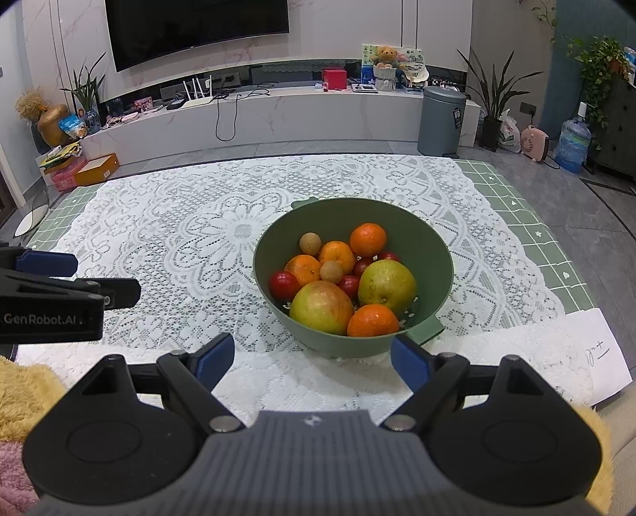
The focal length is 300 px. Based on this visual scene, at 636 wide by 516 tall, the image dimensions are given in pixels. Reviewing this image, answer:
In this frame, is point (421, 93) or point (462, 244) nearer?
point (462, 244)

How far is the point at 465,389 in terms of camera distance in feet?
0.25

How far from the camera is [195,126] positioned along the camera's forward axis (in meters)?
1.61

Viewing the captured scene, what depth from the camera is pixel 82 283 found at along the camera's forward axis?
0.11 meters

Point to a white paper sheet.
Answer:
(596, 349)

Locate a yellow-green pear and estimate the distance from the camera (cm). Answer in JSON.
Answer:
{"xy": [388, 286], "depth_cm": 28.1}

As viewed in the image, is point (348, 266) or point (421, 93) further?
point (421, 93)

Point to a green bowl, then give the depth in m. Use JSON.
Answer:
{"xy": [433, 238], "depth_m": 0.305}

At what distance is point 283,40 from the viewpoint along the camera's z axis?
144.7 cm

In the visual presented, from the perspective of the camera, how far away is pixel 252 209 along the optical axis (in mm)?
486

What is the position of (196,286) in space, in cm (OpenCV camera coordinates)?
(-15.3, 2.5, 37.0)

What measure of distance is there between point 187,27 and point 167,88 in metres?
0.49

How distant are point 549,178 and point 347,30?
1.62m

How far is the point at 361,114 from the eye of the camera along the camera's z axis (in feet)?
5.20

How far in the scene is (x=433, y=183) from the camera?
533 mm

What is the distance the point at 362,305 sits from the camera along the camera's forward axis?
300mm

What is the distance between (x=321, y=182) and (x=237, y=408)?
16.42 inches

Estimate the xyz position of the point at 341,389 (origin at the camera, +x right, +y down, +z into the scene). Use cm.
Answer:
(2.7, 11.8, 27.1)

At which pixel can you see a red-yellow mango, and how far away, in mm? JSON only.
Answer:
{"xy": [322, 308], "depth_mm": 271}

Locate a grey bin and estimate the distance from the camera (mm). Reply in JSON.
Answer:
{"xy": [441, 119], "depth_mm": 1369}

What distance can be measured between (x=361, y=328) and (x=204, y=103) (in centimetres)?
180.3

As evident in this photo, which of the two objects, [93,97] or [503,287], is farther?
[93,97]
